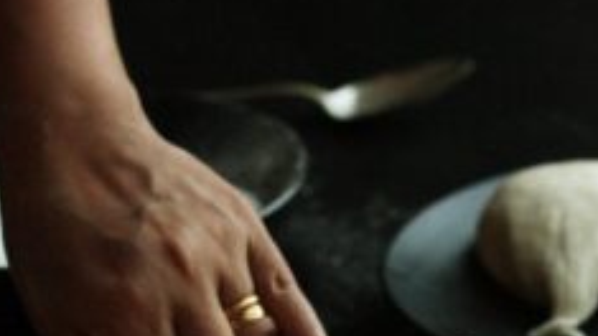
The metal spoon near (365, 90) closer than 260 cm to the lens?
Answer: Yep
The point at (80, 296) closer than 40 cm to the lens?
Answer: Nope
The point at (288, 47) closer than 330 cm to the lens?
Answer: Yep
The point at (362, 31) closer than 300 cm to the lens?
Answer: Yep
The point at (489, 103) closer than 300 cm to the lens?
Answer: Yep
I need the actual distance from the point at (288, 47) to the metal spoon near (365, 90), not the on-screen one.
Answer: Approx. 10.5 cm
